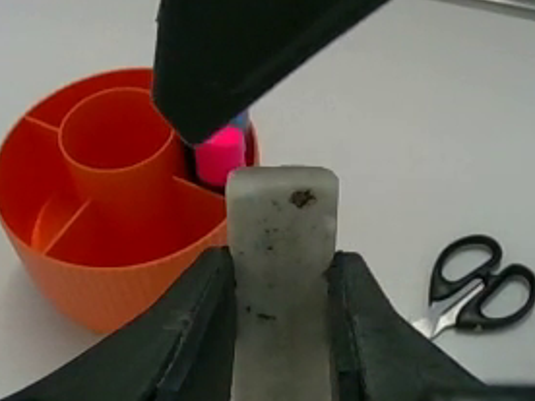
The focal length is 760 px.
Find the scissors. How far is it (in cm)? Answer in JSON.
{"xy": [479, 285], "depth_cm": 47.4}
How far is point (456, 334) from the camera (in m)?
0.457
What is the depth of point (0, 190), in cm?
41.6
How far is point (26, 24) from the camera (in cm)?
64.0
